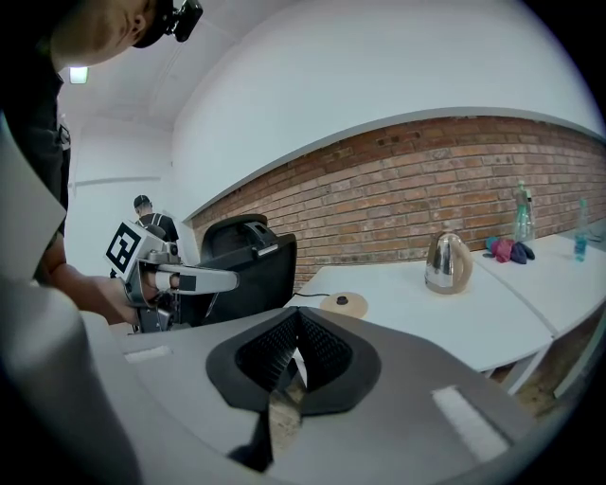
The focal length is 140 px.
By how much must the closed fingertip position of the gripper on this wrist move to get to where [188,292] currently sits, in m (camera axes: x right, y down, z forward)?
(-0.138, 0.019, 0.044)

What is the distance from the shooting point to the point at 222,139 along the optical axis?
3.270ft

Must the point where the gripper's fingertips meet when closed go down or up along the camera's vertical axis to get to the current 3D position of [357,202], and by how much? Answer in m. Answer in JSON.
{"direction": "up", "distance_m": 0.236}

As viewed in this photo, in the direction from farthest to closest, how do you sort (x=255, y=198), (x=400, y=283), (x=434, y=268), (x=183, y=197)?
(x=183, y=197)
(x=255, y=198)
(x=400, y=283)
(x=434, y=268)

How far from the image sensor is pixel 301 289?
64.8 centimetres

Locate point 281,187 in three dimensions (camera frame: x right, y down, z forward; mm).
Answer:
(-136, -337, 957)

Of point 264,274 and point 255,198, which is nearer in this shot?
point 264,274

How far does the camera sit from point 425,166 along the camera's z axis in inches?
21.07

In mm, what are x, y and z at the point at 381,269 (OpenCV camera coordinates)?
(401, 169, 661)

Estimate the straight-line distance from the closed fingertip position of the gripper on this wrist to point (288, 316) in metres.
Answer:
0.018

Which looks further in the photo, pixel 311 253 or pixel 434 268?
pixel 311 253

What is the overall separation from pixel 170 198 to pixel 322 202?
232.3cm

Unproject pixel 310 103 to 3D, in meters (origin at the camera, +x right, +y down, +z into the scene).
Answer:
(0.047, -0.714, 0.613)

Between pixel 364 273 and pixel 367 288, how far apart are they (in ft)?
0.471

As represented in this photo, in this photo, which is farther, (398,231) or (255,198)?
(255,198)

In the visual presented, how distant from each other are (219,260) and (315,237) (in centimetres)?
62.0

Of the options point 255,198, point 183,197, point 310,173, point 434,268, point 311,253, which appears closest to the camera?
point 434,268

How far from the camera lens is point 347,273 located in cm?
71.8

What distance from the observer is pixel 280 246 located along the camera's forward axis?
0.537 m

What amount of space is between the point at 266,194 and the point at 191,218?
1.487m

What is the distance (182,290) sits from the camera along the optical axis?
0.480ft

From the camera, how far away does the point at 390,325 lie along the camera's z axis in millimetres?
319

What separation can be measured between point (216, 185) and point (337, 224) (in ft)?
3.474

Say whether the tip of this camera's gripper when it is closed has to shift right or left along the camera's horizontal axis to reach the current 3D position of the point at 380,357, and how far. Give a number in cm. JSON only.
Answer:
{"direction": "right", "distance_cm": 3.9}

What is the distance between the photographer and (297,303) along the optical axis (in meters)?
0.535

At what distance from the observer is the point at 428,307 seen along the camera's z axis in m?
0.320

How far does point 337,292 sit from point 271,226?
695mm
